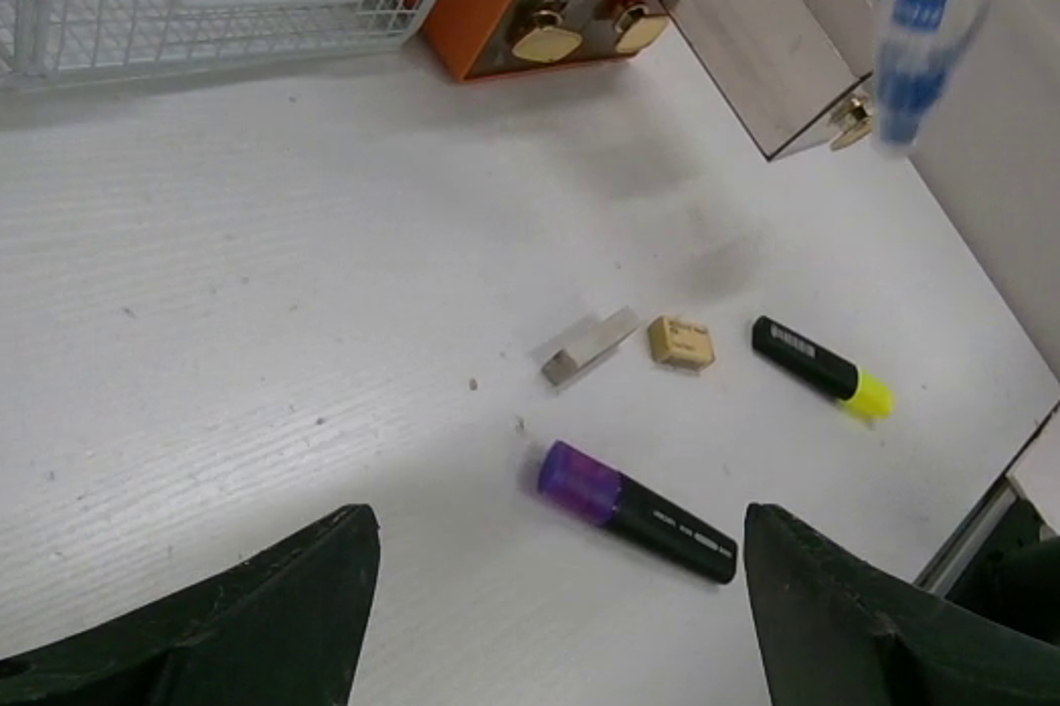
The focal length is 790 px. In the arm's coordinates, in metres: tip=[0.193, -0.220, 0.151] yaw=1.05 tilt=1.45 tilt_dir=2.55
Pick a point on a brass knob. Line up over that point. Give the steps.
Brass knob: pixel (547, 43)
Where the gripper would land: (324, 684)
Gap right in the picture ≈ 0.049 m
Gap up in the picture ≈ 0.327 m
Picture right, in the arm's axes = (cos(yaw), sin(yaw)) = (cos(1.05), sin(1.05)) = (0.498, 0.867)
Picture up, in the arm's axes = (-sin(yaw), cos(yaw)) = (-0.867, 0.498)
Move = gap right × picture right + gap up × picture up = 0.049 × (0.498, 0.867) + 0.327 × (-0.867, 0.498) = (-0.259, 0.205) m
Target = tip + move = (0.193, -0.220) + (-0.259, 0.205) = (-0.066, -0.015) m
Distance to move = √((-0.259)² + 0.205²) = 0.330 m
Already lined up (within 0.02 m)? 0.330 ≥ 0.02, so no
